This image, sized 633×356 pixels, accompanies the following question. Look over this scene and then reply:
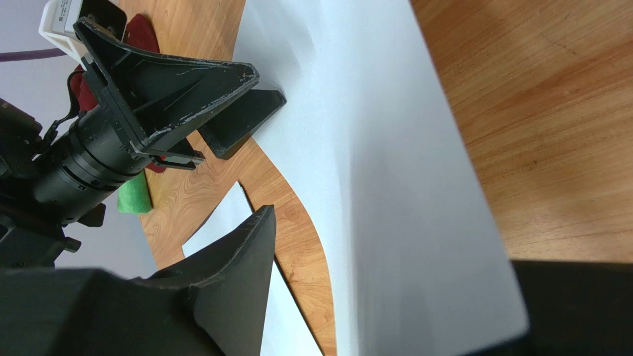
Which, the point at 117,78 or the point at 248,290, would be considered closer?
the point at 248,290

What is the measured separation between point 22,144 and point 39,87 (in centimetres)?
66.5

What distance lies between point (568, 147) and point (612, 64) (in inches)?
1.33

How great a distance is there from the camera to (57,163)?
23.7 cm

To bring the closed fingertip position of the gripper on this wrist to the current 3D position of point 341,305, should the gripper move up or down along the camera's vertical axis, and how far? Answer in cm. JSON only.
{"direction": "down", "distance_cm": 9.4}

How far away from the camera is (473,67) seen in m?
0.154

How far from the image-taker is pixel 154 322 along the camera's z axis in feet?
0.147

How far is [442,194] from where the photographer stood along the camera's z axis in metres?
0.181

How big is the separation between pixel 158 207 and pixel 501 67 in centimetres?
64.6

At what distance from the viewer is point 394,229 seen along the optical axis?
21.3cm

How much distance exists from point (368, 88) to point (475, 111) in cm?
6.8

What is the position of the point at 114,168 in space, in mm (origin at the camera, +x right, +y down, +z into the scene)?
(-151, -7, 242)

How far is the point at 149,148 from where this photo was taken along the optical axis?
0.199 meters

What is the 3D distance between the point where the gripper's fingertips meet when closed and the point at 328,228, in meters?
0.118

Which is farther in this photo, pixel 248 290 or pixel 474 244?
pixel 474 244

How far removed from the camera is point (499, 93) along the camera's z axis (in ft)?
0.486

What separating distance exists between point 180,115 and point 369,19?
0.436 feet

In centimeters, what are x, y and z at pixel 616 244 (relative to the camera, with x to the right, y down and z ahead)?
(12.6, 2.8, 13.0)

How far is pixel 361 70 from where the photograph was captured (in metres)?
0.202

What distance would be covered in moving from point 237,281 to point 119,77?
7.57 inches

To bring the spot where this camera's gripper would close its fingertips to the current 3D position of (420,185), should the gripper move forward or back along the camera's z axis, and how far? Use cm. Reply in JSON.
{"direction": "forward", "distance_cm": 4.0}

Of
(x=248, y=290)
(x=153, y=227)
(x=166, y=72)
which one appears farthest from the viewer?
(x=153, y=227)

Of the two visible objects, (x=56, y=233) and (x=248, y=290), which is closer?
(x=248, y=290)

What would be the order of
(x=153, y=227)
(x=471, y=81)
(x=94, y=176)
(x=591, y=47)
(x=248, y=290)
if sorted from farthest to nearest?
(x=153, y=227)
(x=94, y=176)
(x=471, y=81)
(x=591, y=47)
(x=248, y=290)

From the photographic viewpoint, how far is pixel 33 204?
0.793 feet

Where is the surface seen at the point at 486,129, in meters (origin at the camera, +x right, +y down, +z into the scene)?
(0.086, -0.024, 0.156)

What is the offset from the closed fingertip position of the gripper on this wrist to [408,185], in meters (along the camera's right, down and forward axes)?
(0.060, -0.012, 0.046)
